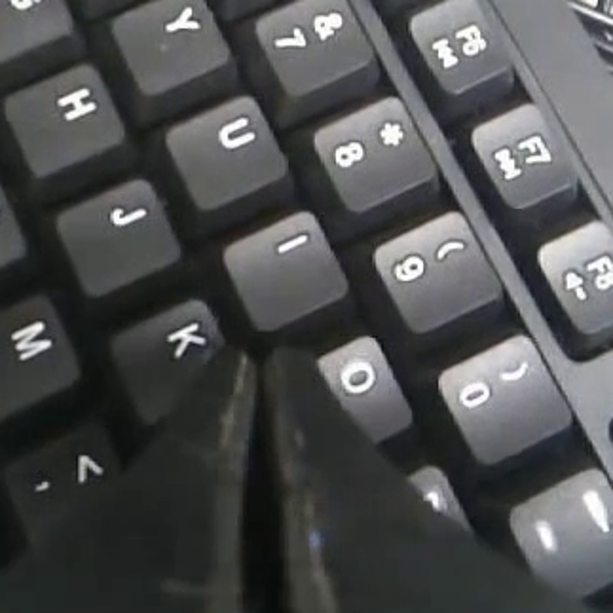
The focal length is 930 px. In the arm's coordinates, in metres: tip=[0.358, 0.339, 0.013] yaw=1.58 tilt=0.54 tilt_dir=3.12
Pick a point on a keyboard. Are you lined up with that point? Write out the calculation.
Keyboard: pixel (55, 92)
Spot straight below the gripper: (259, 465)
Error right in the image ≈ -0.030 m
Error up in the image ≈ 0.051 m
Image right, in the arm's axes = (cos(yaw), sin(yaw)) = (cos(1.58), sin(1.58)) = (-0.009, 1.000)
Image up, in the arm's axes = (-sin(yaw), cos(yaw)) = (-1.000, -0.009)
Move = error right × image right + error up × image up = -0.030 × (-0.009, 1.000) + 0.051 × (-1.000, -0.009) = (-0.051, -0.030) m
Goal = tip + move = (0.358, 0.339) + (-0.051, -0.030) = (0.307, 0.309) m
Length of the move = √((-0.051)² + (-0.030)²) = 0.059 m
Lined up (within 0.02 m)? 0.059 ≥ 0.02, so no
